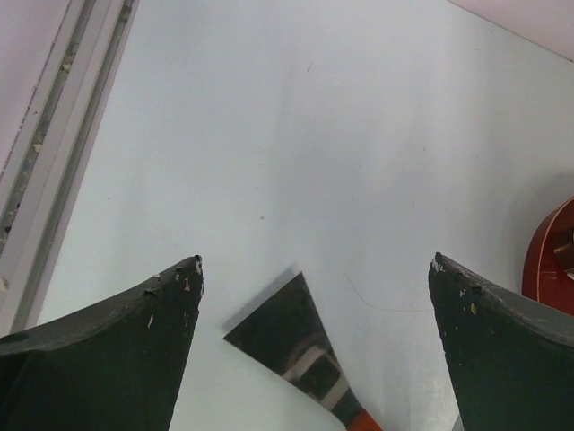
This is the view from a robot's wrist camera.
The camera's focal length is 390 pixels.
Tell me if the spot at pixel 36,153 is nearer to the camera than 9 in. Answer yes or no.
no
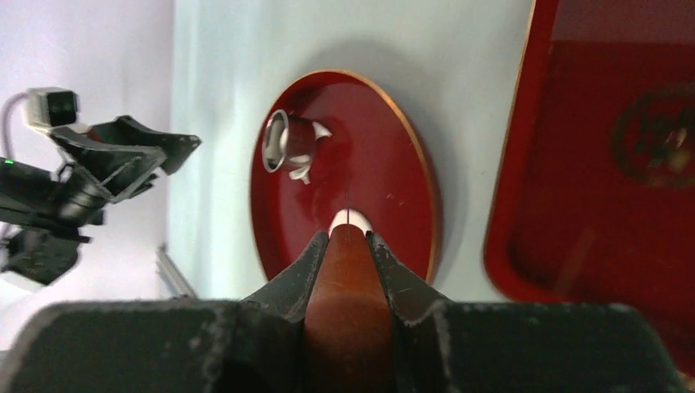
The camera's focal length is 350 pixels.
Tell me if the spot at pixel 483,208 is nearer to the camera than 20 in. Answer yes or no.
yes
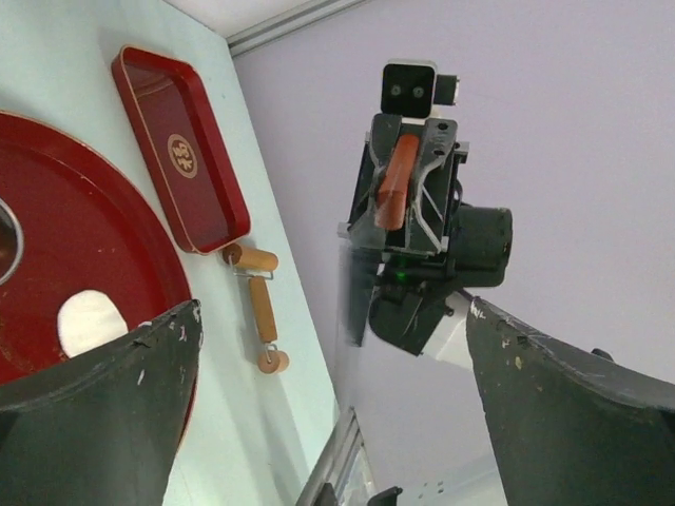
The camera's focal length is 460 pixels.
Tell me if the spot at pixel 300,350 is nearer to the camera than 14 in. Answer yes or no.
no
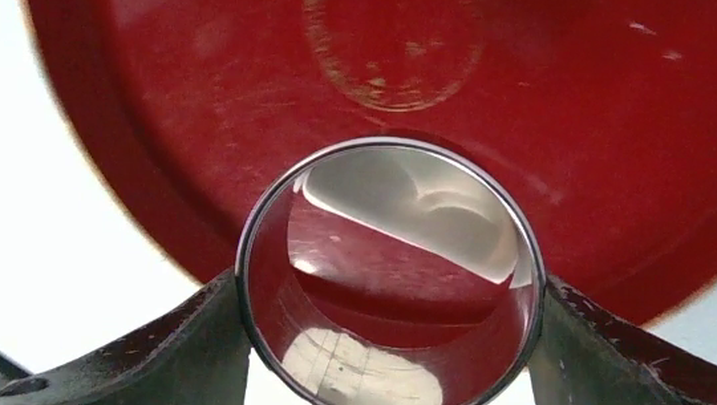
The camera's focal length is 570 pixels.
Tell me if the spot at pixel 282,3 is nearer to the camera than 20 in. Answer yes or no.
yes
